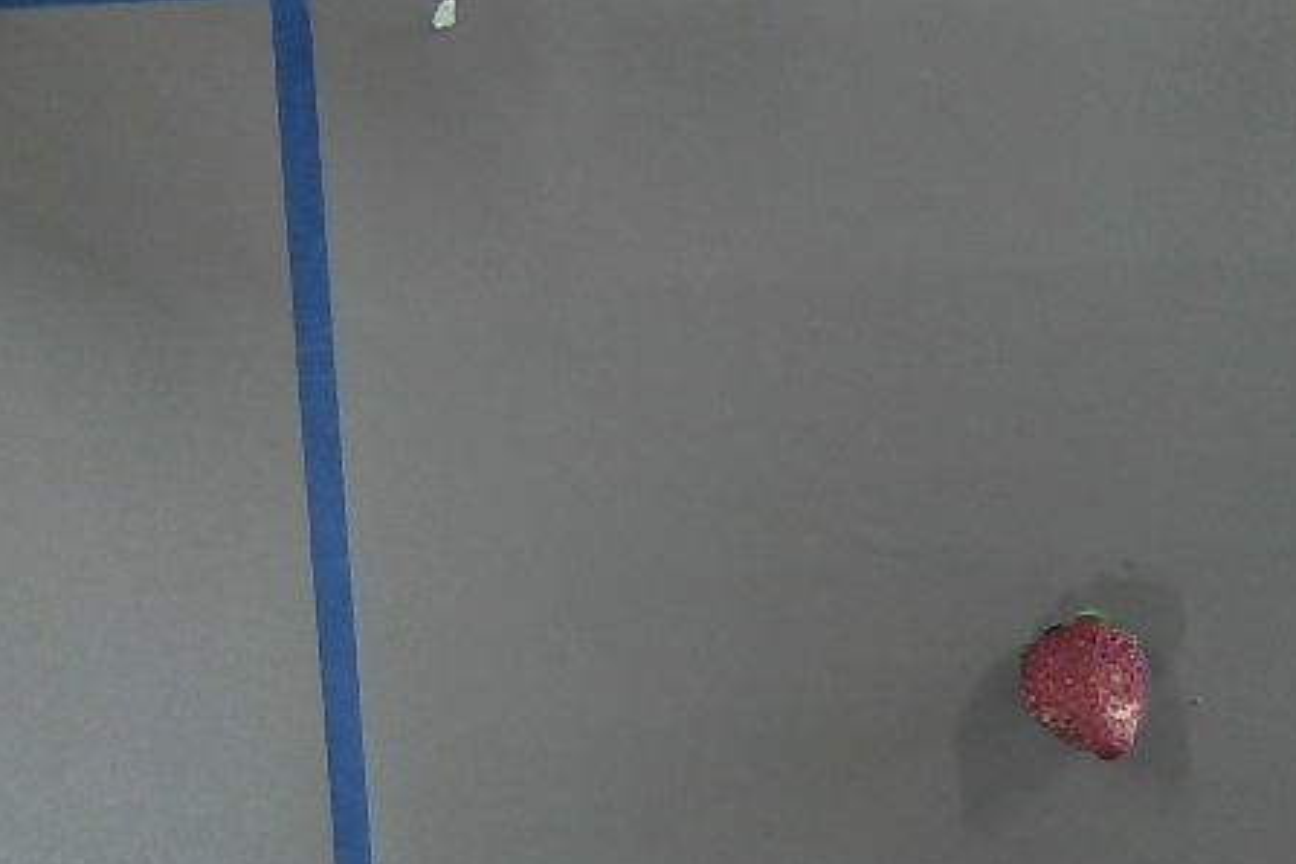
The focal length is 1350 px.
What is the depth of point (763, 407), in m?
0.34
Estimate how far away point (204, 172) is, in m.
0.34
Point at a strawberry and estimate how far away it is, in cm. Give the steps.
Pixel: (1088, 665)
Edge pixels: (1059, 737), (1113, 628)
Apparent span = sqrt((1113 - 1059)^2 + (737 - 628)^2) = 122 px
Physical span: about 3.0 cm
Depth = focal length * physical span / apparent span = 1350 * 3.0 / 122 = 33.2 cm
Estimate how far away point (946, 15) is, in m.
0.33
